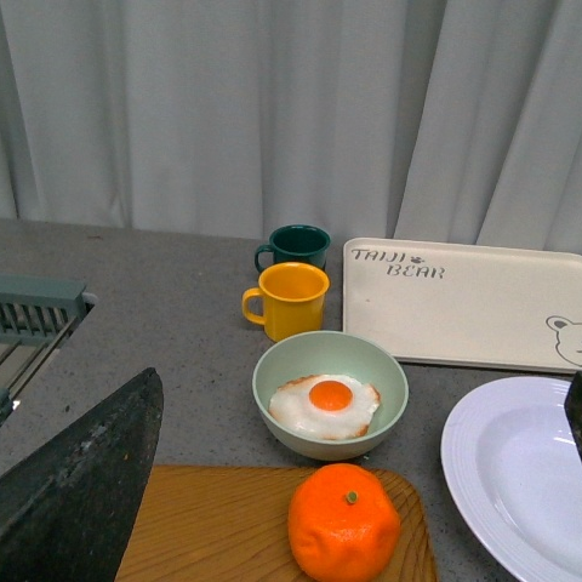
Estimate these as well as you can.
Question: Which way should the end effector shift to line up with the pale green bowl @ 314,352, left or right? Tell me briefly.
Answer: Left, as far as I can tell.

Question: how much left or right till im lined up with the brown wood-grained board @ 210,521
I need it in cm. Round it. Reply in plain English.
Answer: 9 cm to the left to line up with the brown wood-grained board @ 210,521.

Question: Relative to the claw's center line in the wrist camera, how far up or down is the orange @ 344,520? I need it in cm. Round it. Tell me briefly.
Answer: A correction of 20 cm down.

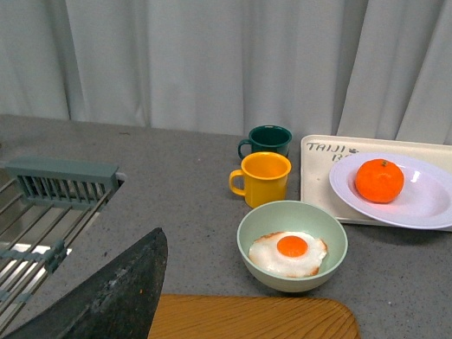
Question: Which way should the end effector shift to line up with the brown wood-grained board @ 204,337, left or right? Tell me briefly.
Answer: Left, as far as I can tell.

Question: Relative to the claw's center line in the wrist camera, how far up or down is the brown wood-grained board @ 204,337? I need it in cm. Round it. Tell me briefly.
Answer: A correction of 25 cm down.

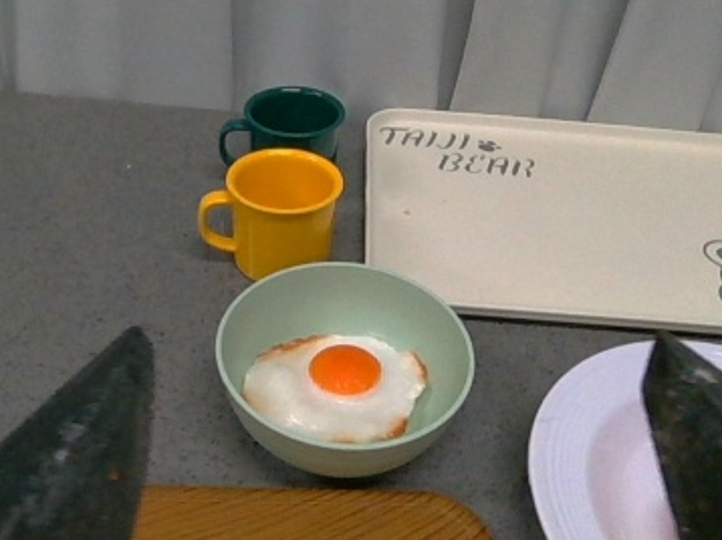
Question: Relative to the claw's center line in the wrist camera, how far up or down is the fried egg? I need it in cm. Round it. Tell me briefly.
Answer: A correction of 23 cm down.

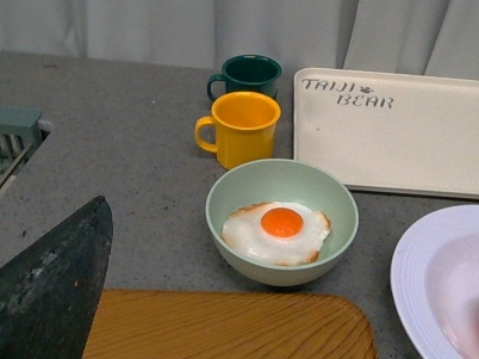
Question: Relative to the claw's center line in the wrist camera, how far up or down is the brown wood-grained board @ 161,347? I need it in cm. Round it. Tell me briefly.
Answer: A correction of 25 cm down.

